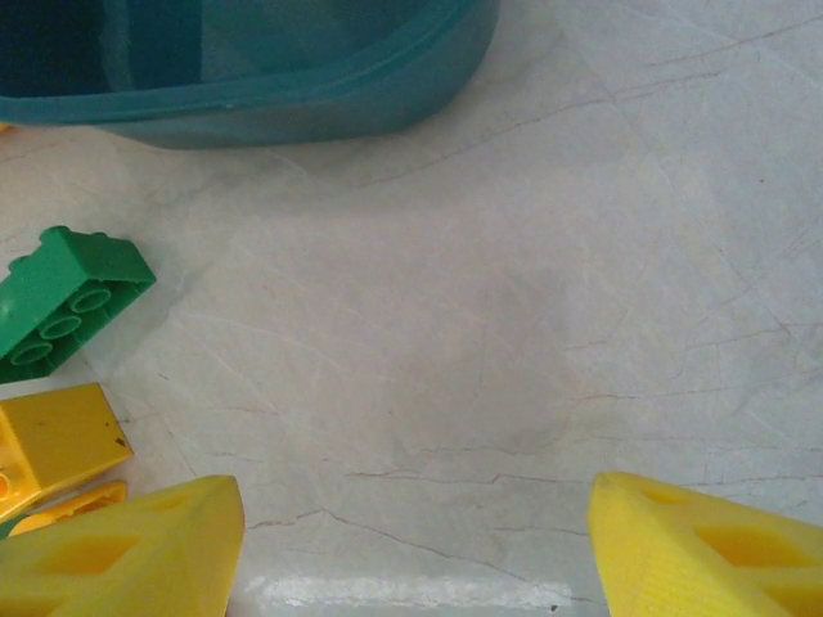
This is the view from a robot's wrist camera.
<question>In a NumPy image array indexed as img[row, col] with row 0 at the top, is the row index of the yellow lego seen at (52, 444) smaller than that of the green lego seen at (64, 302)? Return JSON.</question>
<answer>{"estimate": "no"}</answer>
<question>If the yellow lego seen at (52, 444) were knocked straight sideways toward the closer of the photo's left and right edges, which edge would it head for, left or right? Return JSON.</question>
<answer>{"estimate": "left"}</answer>
